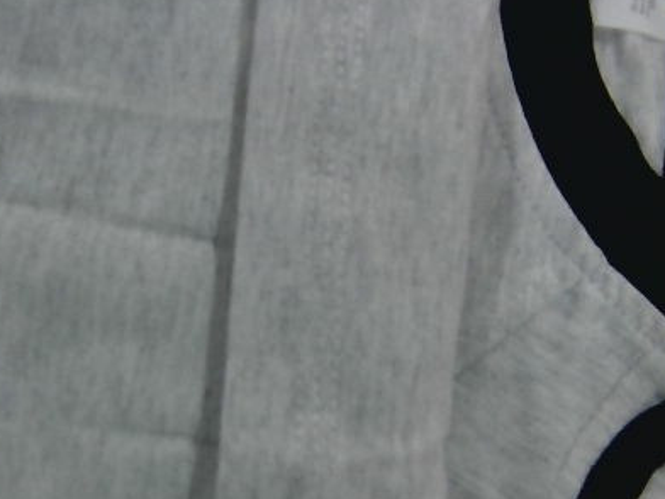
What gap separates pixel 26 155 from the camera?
6.01 inches

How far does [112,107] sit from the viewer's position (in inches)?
6.16

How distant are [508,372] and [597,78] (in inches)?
2.63

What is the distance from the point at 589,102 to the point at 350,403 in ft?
0.27

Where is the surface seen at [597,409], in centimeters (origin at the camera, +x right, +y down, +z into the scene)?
(5.7, 3.4, 17.2)

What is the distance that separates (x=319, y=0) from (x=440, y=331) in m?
0.07

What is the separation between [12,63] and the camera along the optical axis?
15.3 cm

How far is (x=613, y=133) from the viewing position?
17.6 centimetres

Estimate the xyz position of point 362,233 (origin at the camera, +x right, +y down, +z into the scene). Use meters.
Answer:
(0.006, -0.003, 0.162)

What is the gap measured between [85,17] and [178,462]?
92mm

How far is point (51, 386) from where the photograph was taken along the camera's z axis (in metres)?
0.15

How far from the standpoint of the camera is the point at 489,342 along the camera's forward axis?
168 mm

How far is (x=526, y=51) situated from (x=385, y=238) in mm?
52

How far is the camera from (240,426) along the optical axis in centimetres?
15.3

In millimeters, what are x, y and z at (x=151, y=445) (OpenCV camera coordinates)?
(-36, 39, 154)

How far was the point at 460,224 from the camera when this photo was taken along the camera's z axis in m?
0.17

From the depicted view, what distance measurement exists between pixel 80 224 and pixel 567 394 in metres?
0.11

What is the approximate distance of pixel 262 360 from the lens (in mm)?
157
